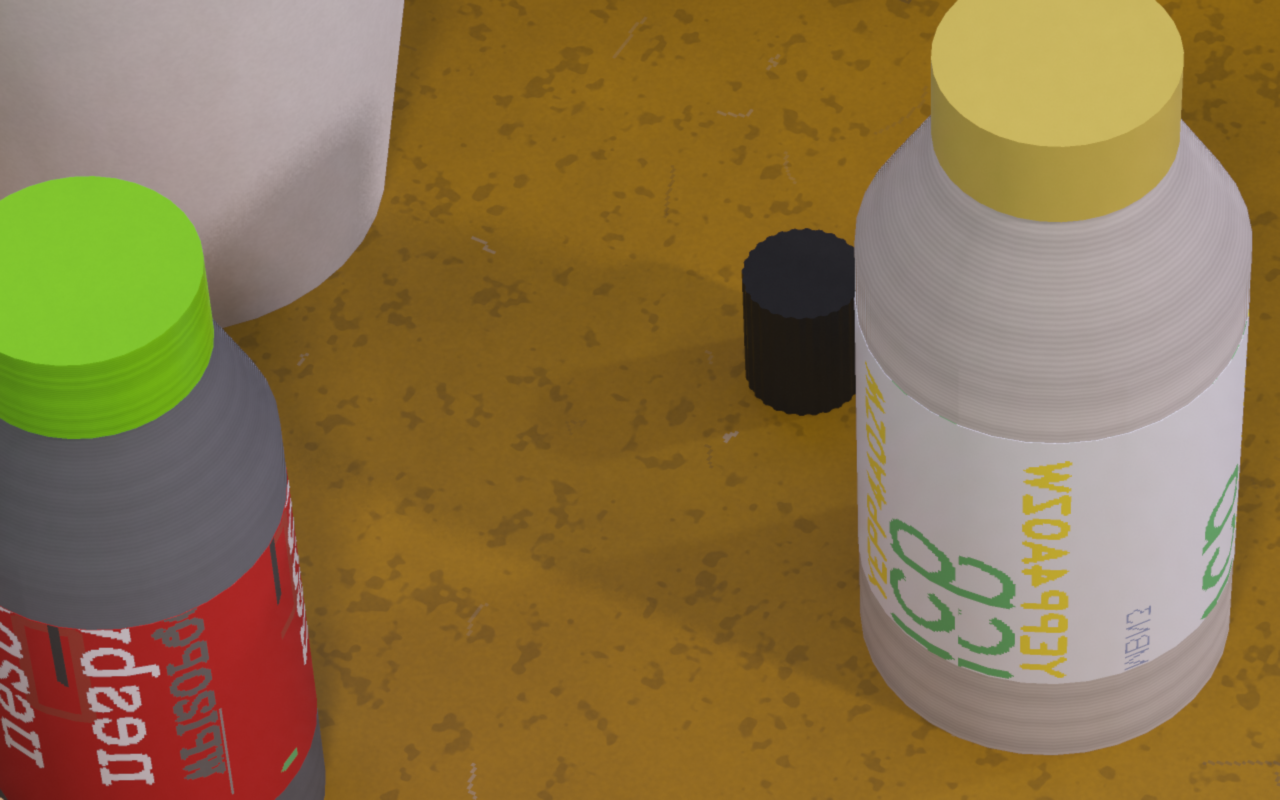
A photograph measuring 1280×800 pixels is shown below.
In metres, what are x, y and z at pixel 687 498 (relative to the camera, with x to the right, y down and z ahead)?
(0.006, 0.013, 0.782)

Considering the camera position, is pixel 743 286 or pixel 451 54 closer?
pixel 743 286

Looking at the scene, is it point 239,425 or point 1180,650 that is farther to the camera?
point 1180,650

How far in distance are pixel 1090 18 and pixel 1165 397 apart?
4.8cm

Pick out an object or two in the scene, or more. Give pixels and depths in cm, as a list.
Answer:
- bottle (1050,383): 69.7 cm

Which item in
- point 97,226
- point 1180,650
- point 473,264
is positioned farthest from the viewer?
point 473,264

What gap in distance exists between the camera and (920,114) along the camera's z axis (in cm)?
82.8

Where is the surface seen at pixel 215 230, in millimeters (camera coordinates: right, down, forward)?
(-58, -23, 786)

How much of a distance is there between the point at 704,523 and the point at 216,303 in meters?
0.077

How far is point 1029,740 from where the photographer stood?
749 millimetres

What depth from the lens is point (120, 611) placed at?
69.2cm

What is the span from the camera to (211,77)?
758 mm

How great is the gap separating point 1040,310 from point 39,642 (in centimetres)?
12.7

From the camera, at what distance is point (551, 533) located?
779 mm

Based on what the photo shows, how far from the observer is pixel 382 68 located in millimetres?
789

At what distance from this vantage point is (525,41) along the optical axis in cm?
84.0

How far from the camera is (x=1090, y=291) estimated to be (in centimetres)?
69.3

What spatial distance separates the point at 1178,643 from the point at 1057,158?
0.089 meters
